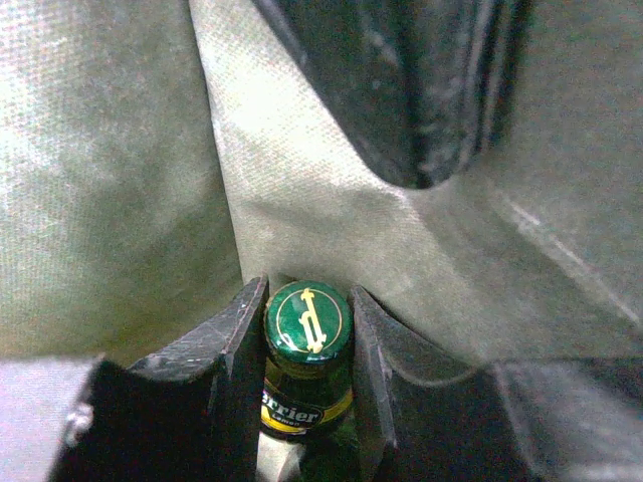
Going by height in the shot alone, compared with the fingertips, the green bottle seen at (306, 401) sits lower.
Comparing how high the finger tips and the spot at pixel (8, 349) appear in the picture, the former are higher.
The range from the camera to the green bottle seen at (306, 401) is 5.1 inches.
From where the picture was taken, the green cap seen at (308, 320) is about 4.6 inches away.
